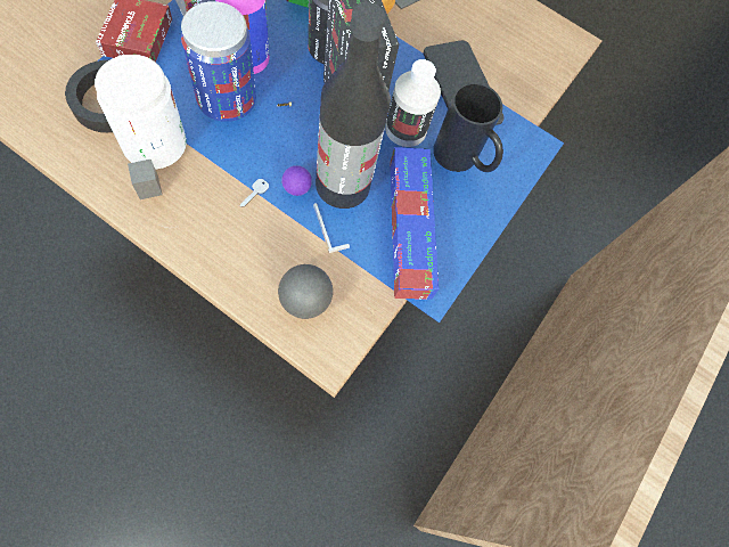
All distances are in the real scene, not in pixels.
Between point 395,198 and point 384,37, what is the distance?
0.649 ft

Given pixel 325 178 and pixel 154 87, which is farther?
pixel 325 178

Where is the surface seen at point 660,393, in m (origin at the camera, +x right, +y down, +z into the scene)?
(0.307, 0.125, 0.596)

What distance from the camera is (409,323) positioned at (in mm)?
1423

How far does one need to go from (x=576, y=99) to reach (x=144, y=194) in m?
1.431

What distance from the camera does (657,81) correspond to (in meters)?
1.807

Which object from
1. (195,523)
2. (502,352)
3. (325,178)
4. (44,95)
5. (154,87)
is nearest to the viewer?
(154,87)

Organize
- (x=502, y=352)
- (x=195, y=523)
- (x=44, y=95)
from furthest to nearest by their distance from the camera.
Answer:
(x=502, y=352) > (x=195, y=523) > (x=44, y=95)

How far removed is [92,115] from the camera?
763 millimetres

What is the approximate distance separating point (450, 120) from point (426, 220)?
0.134 m

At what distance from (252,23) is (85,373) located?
2.981ft

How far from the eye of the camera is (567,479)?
666mm

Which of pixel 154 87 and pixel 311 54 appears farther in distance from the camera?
pixel 311 54

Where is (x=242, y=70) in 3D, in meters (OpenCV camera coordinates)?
(-0.156, -0.258, 0.728)

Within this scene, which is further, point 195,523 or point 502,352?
point 502,352

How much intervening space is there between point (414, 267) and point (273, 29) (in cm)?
45.0

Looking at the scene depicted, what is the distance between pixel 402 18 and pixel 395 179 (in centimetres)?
32.5

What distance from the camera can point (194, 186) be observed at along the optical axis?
76.9cm

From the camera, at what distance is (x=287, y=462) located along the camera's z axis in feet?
4.175

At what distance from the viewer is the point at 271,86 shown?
33.15 inches

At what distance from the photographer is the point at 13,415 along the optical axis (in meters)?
1.245

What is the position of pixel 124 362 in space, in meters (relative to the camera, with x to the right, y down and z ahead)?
(-0.548, 0.205, 1.311)

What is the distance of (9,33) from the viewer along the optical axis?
826 mm
